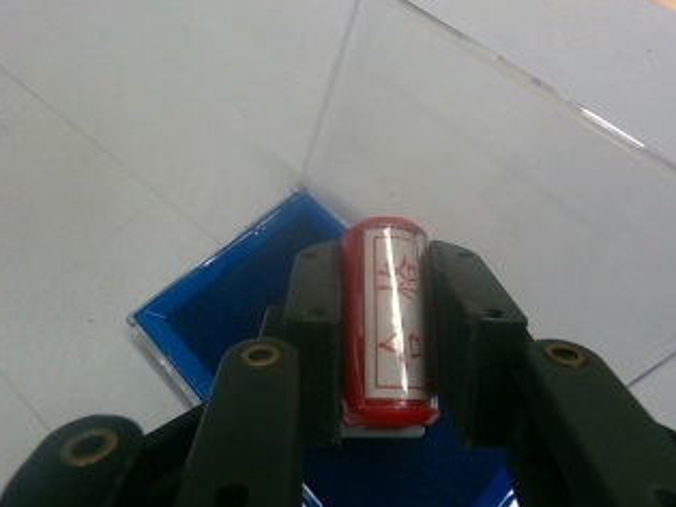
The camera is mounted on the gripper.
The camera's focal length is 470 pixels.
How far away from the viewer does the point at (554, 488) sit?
I'd say 62 millimeters.
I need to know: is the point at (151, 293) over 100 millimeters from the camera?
yes
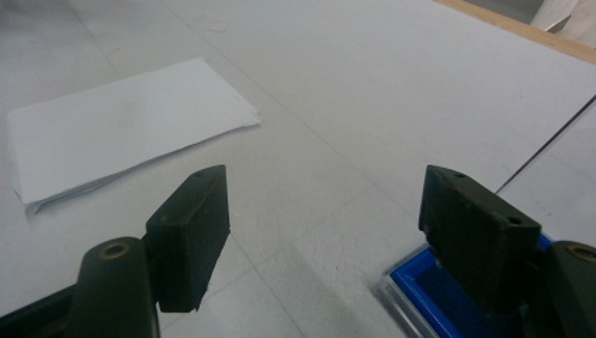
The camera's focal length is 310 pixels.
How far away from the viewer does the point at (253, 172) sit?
I'd say 199 millimeters.
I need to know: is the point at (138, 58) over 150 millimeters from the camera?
yes
